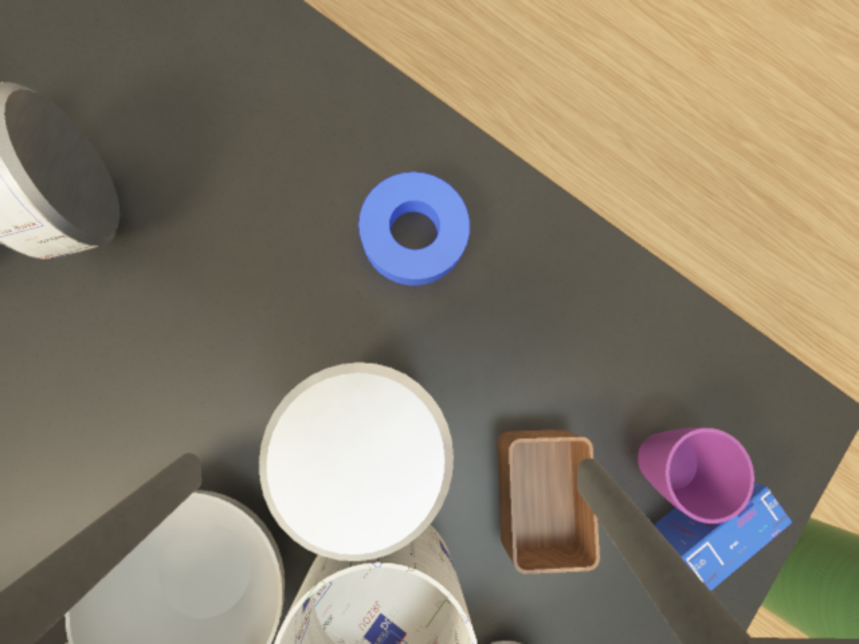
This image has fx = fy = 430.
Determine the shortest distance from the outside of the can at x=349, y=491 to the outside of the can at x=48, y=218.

14.9 centimetres

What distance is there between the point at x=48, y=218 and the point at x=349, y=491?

20.0 centimetres

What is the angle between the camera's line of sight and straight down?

7 deg

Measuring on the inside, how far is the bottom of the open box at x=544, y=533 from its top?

2.9 centimetres

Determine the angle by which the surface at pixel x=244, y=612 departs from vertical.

55 deg

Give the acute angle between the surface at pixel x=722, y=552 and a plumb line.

90 deg

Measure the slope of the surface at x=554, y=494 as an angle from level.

0 deg

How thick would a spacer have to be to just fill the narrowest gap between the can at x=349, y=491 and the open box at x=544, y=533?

4.1 centimetres

